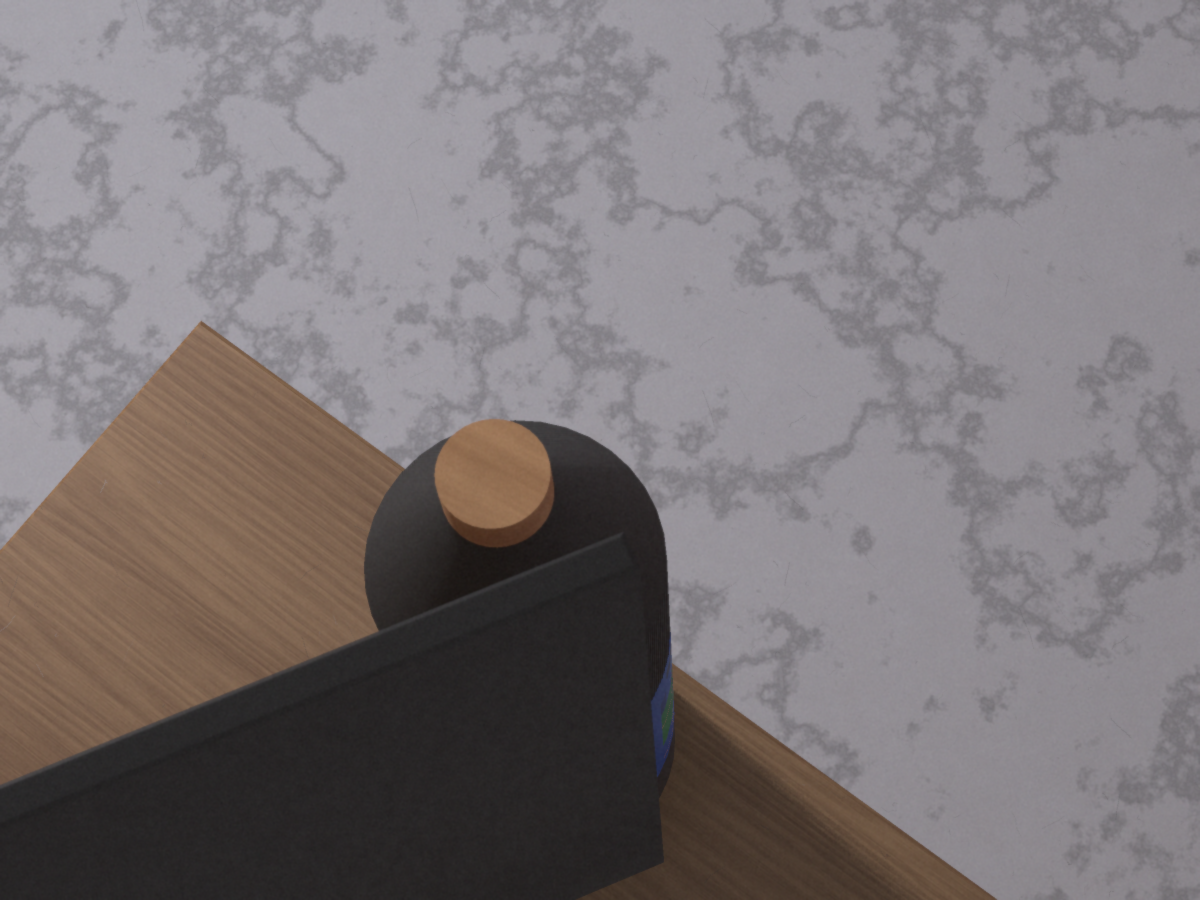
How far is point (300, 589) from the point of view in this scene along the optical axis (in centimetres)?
92.0

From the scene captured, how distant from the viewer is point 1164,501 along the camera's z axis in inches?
72.43

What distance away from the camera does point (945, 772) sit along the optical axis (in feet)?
5.821

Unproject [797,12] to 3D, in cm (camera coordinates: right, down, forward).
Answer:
(16.9, -37.4, 200.1)

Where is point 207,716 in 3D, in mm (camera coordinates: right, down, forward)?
(-73, 49, 433)

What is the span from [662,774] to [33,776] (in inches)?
17.86

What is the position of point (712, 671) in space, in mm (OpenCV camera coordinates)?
(87, 171, 1808)

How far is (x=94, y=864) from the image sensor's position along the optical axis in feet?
1.558

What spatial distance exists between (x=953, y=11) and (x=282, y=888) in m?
1.558

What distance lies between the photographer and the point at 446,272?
1931 mm

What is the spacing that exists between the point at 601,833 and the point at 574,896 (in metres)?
0.081

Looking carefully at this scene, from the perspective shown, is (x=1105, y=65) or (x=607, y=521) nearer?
(x=607, y=521)

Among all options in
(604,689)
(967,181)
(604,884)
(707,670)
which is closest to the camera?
(604,689)

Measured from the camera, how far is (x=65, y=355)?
192.0cm

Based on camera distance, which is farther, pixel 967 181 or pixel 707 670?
pixel 967 181

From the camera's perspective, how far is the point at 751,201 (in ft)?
6.372

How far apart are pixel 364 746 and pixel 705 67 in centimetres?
156.5

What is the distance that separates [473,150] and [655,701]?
1.270 meters

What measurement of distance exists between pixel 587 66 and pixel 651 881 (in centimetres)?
121.8

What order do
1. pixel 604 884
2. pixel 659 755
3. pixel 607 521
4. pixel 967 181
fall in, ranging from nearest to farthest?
pixel 607 521 < pixel 604 884 < pixel 659 755 < pixel 967 181

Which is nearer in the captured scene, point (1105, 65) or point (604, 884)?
point (604, 884)

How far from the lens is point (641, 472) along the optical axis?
6.120 feet

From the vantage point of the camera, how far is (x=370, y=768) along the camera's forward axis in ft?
1.617
